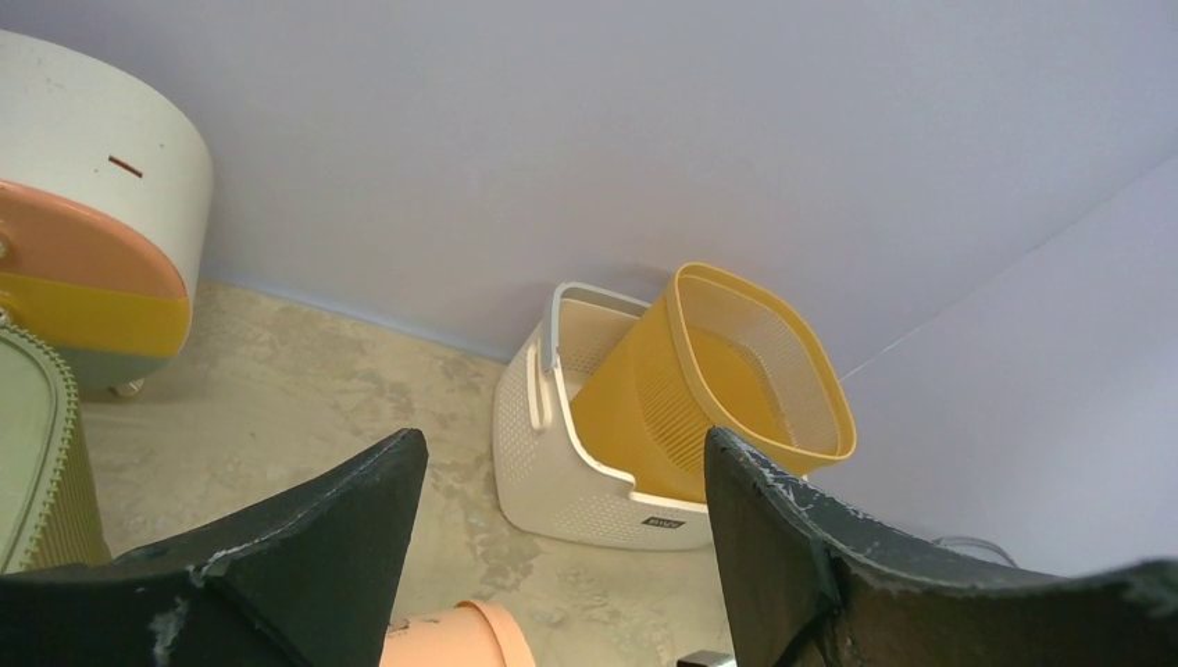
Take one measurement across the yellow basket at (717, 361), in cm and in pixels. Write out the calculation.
True span ≈ 24.5 cm
Edge pixels: (630, 331), (804, 474)
Span in the image = √((804 - 630)² + (474 - 331)²) = 225 px
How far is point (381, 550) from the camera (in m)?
0.114
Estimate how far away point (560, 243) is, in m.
0.744
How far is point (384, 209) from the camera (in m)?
0.671
